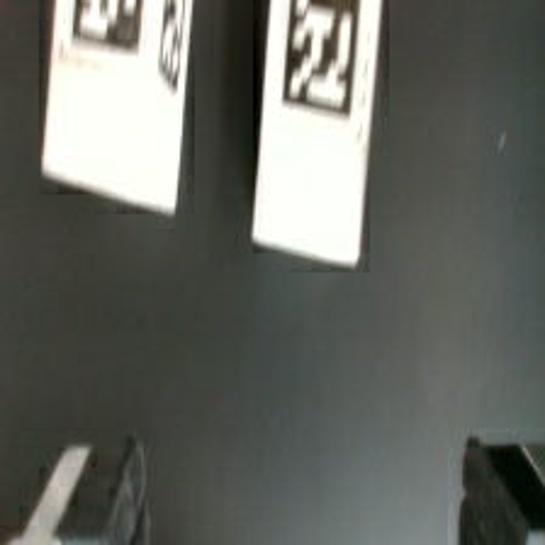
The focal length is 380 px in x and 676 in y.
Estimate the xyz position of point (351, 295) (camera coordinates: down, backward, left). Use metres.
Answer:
(0.006, -0.140, -0.027)

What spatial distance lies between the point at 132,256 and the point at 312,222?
70 millimetres

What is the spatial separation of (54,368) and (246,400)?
70 mm

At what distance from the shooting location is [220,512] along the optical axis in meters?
0.140

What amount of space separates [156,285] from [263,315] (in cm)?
4.0

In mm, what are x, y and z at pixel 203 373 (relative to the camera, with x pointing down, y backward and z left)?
(22, -140, 27)

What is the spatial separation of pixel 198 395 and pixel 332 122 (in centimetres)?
7.3

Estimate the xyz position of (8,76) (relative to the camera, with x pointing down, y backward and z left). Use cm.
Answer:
(-3.9, -14.0, 9.8)

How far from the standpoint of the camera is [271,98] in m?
0.109

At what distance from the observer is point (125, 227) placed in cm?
14.0

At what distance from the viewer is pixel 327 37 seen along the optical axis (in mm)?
108

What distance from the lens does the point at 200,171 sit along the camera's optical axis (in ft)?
0.459

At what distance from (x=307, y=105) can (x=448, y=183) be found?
6.2 centimetres

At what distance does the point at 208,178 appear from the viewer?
0.140 metres

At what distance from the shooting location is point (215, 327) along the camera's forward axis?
5.52 inches

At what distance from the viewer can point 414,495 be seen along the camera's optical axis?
0.459 feet

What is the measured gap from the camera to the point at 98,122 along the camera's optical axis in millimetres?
110

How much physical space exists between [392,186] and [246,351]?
0.206 feet
